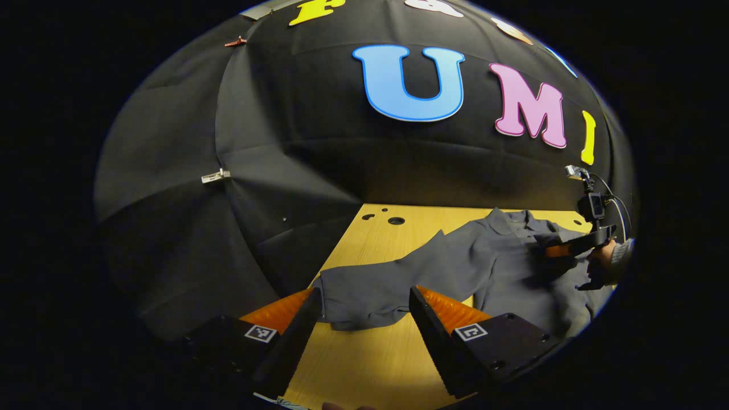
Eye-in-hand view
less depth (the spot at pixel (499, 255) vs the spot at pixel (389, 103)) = the spot at pixel (499, 255)
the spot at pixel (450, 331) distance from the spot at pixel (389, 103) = 556mm
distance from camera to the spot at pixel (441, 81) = 367mm
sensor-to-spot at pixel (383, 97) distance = 428mm
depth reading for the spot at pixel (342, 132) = 521mm
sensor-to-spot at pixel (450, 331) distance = 68mm
